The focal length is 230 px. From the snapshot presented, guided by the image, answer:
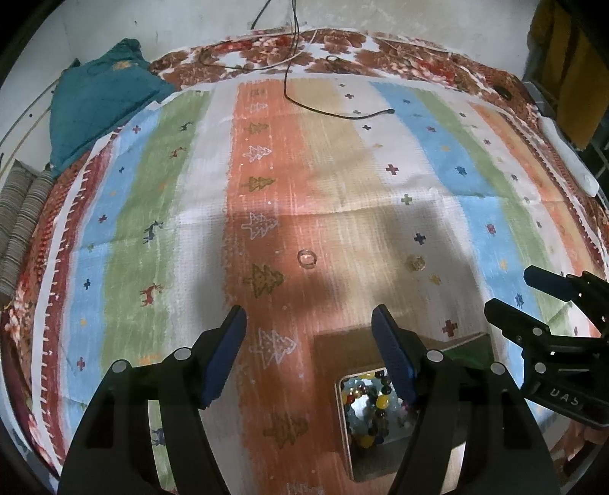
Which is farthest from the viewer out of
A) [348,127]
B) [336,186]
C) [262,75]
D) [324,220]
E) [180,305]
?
[262,75]

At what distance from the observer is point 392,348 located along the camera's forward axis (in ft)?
0.283

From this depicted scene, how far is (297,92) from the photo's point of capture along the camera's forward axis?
0.405 m

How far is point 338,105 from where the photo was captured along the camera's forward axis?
15.28 inches

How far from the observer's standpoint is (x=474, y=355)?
0.525 feet

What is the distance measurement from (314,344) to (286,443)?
102mm

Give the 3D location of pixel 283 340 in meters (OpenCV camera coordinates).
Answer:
(-0.023, 0.083, 0.204)

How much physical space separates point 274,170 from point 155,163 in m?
0.214

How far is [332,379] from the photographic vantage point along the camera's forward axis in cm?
19.2

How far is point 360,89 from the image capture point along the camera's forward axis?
429 millimetres

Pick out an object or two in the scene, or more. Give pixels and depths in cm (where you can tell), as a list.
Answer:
- multicoloured bead bracelet (371, 407)
- striped cloth (343, 182): 29.7 cm
- clear ring (306, 258)
- teal cushion (98, 99)
- black cable (323, 111)
- metal tin (344, 438): 15.3 cm

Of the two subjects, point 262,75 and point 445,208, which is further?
point 262,75

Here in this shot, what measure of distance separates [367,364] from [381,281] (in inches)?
3.48

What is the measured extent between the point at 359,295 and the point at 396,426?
0.468 feet

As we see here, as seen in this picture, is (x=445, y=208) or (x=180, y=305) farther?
(x=445, y=208)

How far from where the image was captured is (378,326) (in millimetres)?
105

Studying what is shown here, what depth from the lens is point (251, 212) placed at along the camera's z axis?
0.269m

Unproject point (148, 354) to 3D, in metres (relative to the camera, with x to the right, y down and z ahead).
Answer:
(-0.170, 0.110, 0.188)
